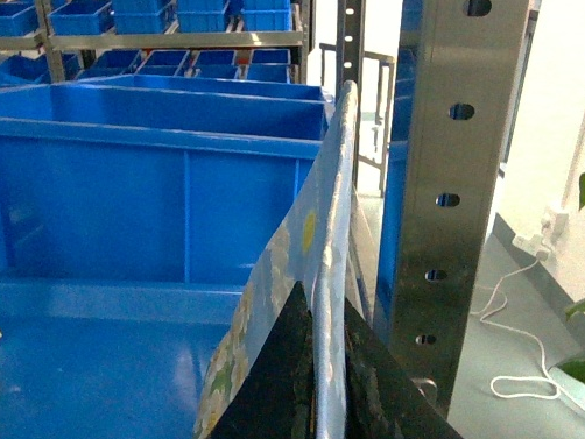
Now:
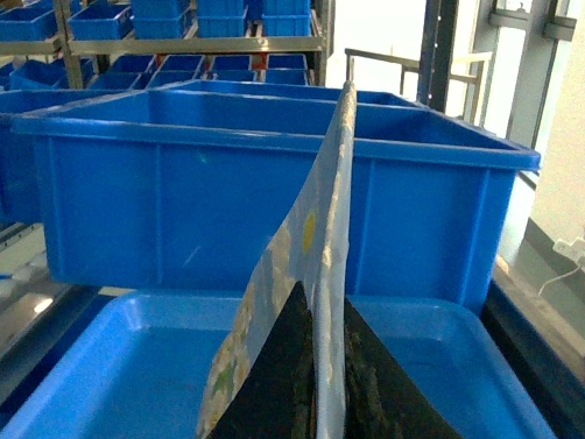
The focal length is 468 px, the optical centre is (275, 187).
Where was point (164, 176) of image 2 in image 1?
[16, 165]
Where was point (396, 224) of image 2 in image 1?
[237, 212]
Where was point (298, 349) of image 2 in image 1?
on the gripper
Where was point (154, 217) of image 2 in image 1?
[11, 204]
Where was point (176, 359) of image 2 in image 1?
[16, 339]
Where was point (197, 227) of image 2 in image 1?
[51, 214]
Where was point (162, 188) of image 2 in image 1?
[15, 176]
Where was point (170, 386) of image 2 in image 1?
out of view
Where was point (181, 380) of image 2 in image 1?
[11, 358]
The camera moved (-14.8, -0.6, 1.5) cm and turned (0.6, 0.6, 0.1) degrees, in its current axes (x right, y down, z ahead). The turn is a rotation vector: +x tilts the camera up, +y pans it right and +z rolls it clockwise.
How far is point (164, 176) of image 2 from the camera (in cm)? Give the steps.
Same point in image 1: (16, 165)
Lens distortion: small
Corrected for the turn = (16, 165) rotated by (-0.6, -0.6, -0.1) degrees = (10, 170)
Shift in x = 10 − 164 = -154 px
Pixels from centre = 10 − 275 = -265 px
Depth = (focal length × move right − pixels from centre × move ahead) ÷ shift = (468 × (-14.8) − (-265) × 1.5) ÷ (-154) = (-6926.4 − (-397.5)) ÷ (-154) = -6528.9 ÷ (-154) = 42.4 cm
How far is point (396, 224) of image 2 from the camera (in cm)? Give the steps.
Same point in image 1: (237, 212)
Lens distortion: small
Corrected for the turn = (237, 212) rotated by (-0.6, -0.6, -0.1) degrees = (232, 217)
Shift in x = 232 − 396 = -164 px
Pixels from centre = 232 − 275 = -43 px
Depth = (focal length × move right − pixels from centre × move ahead) ÷ shift = (468 × (-14.8) − (-43) × 1.5) ÷ (-164) = (-6926.4 − (-64.5)) ÷ (-164) = -6861.9 ÷ (-164) = 41.8 cm
